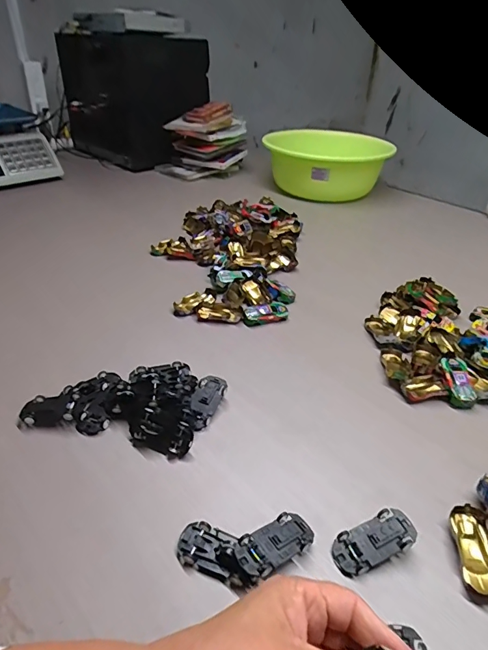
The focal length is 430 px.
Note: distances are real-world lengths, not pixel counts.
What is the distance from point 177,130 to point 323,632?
1.082 metres

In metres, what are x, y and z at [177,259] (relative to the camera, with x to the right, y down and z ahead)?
(-0.117, -0.115, 0.749)

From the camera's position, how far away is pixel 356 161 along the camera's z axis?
3.103 ft

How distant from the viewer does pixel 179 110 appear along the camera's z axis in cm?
119.1

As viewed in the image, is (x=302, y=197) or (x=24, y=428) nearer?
(x=24, y=428)

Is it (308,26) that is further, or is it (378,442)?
(308,26)

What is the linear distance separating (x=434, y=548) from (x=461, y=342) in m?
0.281

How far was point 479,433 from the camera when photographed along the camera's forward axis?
449 millimetres

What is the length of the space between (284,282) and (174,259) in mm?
206

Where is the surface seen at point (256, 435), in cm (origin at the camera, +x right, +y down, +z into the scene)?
(1.3, 11.3, 43.5)

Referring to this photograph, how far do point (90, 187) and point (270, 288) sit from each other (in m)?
0.795

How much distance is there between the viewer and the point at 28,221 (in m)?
1.094

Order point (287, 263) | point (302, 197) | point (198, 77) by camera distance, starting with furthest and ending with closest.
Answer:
point (198, 77) > point (302, 197) > point (287, 263)

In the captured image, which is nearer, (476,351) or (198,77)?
(476,351)

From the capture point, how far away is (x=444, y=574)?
322 mm

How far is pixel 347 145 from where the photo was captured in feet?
3.147

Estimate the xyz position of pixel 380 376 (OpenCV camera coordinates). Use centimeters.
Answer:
(16.4, 6.1, 51.2)

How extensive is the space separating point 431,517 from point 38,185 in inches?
44.03

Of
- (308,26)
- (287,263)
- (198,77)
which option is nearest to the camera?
(287,263)

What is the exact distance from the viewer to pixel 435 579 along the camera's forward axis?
0.319m

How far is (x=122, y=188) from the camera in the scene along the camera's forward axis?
121.9 cm

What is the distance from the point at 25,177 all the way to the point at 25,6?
20.18 inches

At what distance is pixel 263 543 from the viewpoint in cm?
32.1
